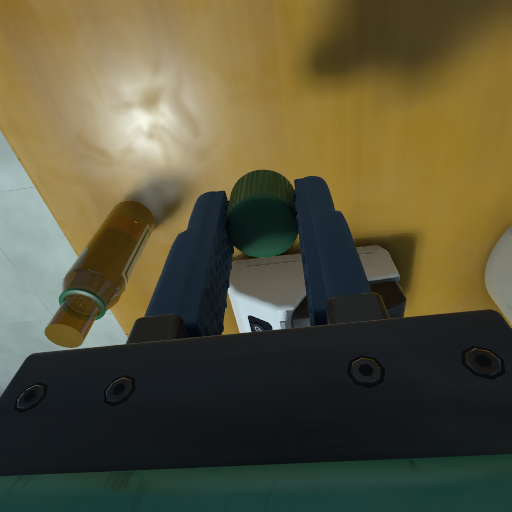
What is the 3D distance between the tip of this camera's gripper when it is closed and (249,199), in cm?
2.0

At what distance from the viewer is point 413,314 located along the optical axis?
30.5cm

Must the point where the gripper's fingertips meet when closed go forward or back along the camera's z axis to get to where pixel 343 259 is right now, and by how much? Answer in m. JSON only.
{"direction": "back", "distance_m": 0.046}

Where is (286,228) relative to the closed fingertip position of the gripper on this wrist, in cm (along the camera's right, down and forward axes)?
(0.7, 0.9, -1.4)

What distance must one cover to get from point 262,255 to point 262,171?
2.8 cm

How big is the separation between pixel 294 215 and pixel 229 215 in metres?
0.02

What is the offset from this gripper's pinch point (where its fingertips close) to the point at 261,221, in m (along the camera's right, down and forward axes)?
(-0.001, 0.007, -0.015)

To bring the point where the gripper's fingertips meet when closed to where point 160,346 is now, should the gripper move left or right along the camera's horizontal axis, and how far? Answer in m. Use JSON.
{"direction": "left", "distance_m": 0.018}

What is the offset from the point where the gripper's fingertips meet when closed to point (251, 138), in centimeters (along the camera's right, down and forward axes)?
(-0.5, -5.6, 9.1)

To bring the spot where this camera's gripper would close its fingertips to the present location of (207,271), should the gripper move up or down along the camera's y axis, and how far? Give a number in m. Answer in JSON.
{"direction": "down", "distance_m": 0.021}

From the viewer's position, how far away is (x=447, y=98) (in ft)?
0.64

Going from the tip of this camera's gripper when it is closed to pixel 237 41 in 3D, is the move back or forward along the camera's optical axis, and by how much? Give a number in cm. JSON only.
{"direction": "forward", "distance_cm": 5.9}

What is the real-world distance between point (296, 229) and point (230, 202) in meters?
0.02

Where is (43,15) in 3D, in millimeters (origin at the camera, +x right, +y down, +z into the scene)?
(-111, -125, 174)

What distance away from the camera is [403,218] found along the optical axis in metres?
0.24

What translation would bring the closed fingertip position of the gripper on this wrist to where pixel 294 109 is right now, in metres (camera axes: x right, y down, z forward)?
(0.020, -0.070, 0.080)

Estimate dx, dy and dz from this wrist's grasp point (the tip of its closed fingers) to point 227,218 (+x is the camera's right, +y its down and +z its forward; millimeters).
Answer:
(-12, 6, -15)

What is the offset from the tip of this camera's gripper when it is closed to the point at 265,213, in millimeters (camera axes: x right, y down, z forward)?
(0, 5, -17)

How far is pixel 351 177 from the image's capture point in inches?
8.86

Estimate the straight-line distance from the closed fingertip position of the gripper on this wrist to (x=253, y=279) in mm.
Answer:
130
